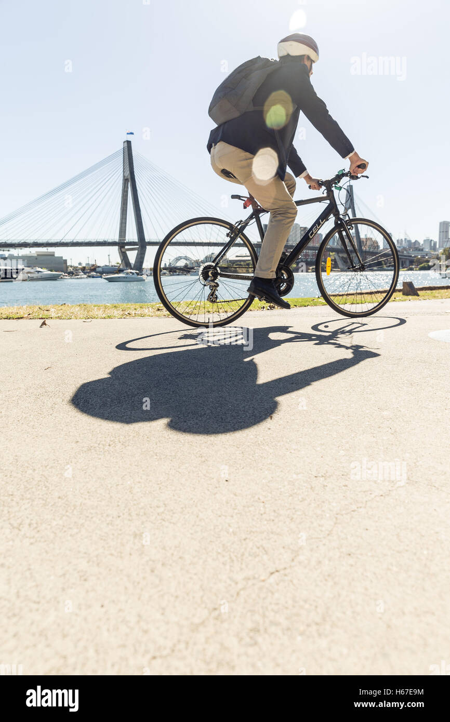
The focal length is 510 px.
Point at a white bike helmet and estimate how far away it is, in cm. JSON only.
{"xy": [298, 46], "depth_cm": 309.8}
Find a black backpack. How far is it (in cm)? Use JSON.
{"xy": [240, 90], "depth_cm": 298.7}
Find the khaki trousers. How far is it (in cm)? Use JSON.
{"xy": [264, 197], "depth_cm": 320.6}
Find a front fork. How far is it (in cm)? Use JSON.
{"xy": [351, 242], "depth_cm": 395.3}
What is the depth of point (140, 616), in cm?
114.2
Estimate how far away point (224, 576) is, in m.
1.211
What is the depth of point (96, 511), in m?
1.392
